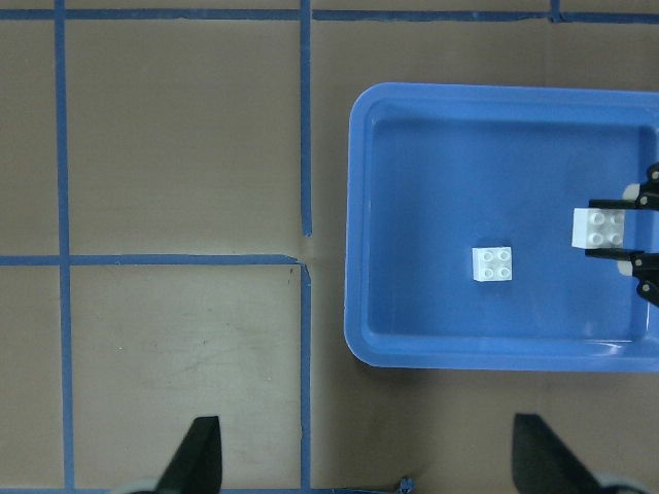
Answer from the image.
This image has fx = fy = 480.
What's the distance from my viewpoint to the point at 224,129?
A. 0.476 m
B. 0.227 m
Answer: A
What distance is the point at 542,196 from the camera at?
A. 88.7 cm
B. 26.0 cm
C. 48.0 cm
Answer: C
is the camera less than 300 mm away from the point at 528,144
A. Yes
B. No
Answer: B
